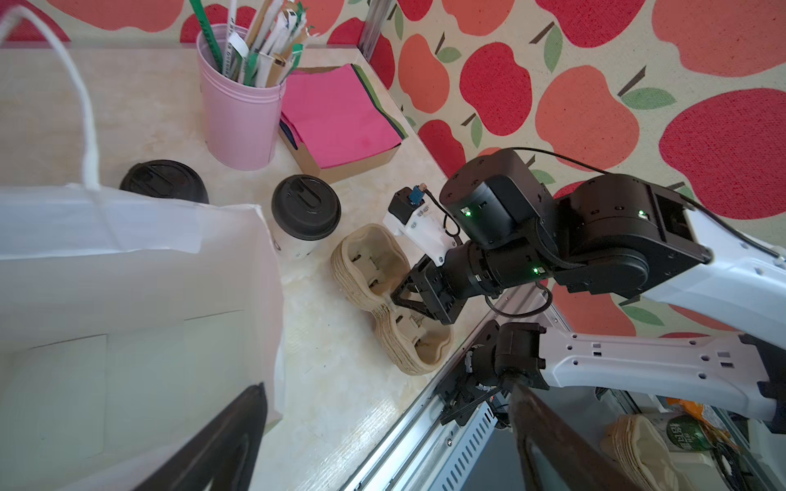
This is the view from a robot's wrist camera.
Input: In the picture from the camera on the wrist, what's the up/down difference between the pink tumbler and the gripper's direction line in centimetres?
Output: up 7.1 cm
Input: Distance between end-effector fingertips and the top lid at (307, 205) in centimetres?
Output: 28.6 cm
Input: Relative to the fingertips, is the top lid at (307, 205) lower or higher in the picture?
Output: higher
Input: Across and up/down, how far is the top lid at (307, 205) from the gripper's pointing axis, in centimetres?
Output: left 10.1 cm / down 3.2 cm
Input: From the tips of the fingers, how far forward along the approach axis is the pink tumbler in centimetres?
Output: 32.8 cm
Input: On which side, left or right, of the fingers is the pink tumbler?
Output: left
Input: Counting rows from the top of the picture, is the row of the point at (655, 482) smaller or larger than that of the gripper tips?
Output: larger
